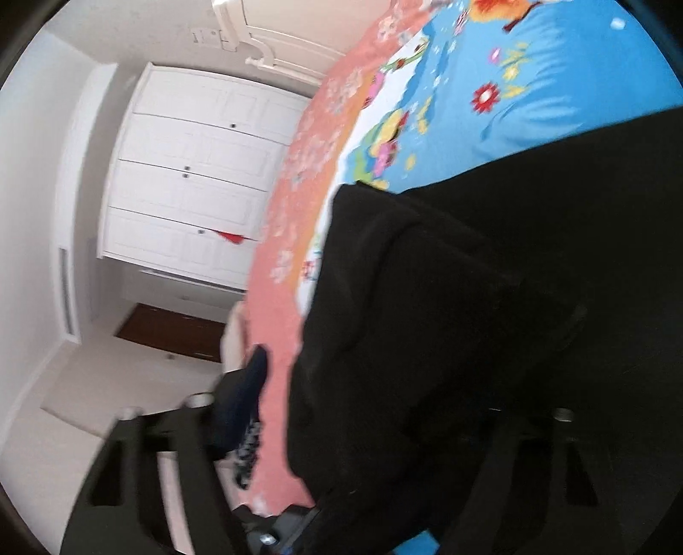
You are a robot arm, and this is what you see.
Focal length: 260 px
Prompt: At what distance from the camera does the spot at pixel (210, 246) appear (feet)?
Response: 6.3

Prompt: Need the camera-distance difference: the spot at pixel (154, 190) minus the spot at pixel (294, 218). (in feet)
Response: 2.1

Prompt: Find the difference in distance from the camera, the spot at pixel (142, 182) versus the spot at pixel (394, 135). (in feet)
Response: 3.9

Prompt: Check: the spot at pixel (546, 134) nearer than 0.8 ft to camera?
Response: yes

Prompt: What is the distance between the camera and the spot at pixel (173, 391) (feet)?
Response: 6.9

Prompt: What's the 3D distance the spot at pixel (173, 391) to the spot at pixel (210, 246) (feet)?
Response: 5.1

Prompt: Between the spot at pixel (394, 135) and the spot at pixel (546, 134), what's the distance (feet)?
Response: 0.8

